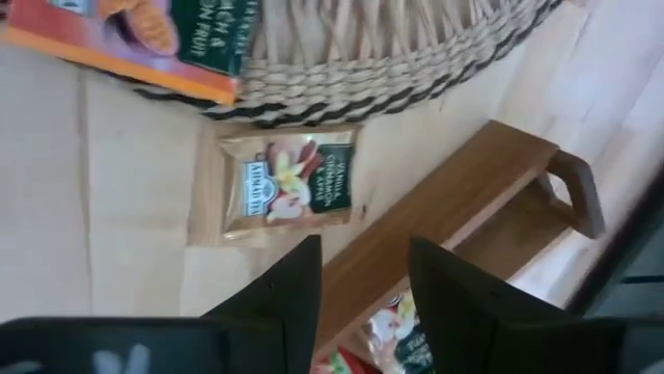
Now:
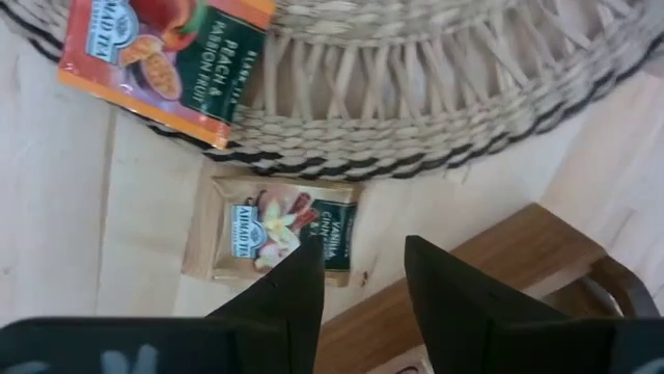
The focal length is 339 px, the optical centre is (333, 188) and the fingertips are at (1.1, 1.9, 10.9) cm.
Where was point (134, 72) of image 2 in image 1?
[118, 25]
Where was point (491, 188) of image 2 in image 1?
[460, 112]
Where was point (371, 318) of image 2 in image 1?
[374, 248]
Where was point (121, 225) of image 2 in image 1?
[110, 207]
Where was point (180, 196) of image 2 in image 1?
[178, 166]
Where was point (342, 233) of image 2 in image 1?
[345, 173]
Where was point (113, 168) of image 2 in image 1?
[92, 147]
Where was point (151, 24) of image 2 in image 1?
out of view
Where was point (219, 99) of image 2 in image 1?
[222, 50]
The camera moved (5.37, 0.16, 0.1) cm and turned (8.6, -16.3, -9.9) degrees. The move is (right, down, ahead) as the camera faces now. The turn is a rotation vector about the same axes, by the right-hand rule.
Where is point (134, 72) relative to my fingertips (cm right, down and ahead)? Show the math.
Match in image 1: (118, 25)
Lens distortion: small
Without the rotation = (118, 25) rotated by (-8.6, 16.3, 9.9) degrees = (264, 77)
Shift in x = 264 − 134 = 130 px
Pixels from centre = 264 − 333 = -69 px
Depth = (focal length × move right − pixels from centre × move ahead) ÷ shift = (339 × 5.37 − (-69) × 0.1) ÷ 130 = (1820.43 − (-6.9)) ÷ 130 = 1827.33 ÷ 130 = 14.1 cm
Right of the camera = (x − centre x) × depth ÷ focal length = (134 − 333) × 14.1 ÷ 339 = -8.3 cm
Down from the camera = (y − centre y) × depth ÷ focal length = (72 − 188) × 14.1 ÷ 339 = -4.8 cm
Offset = (right, down, depth) − fingertips = (-8.3, -4.8, 14.1) − (1.1, 1.9, 10.9) = (-9.4, -6.7, 3.2) cm
Would the fingertips close on that exact spot? no
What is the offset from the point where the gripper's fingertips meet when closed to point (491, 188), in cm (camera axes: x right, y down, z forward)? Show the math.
Match in image 1: (460, 112)
Lens distortion: small
Without the rotation = (460, 112) rotated by (-8.6, 16.3, 9.9) degrees = (592, 191)
Shift in x = 592 − 491 = 101 px
Pixels from centre = 592 − 333 = 259 px
Depth = (focal length × move right − pixels from centre × move ahead) ÷ shift = (339 × 5.37 − 259 × 0.1) ÷ 101 = (1820.43 − 25.9) ÷ 101 = 1794.53 ÷ 101 = 17.8 cm
Right of the camera = (x − centre x) × depth ÷ focal length = (491 − 333) × 17.8 ÷ 339 = 8.3 cm
Down from the camera = (y − centre y) × depth ÷ focal length = (188 − 188) × 17.8 ÷ 339 = 0.0 cm
Offset = (right, down, depth) − fingertips = (8.3, 0.0, 17.8) − (1.1, 1.9, 10.9) = (7.2, -1.9, 6.9) cm
Would the fingertips close on that exact spot? no
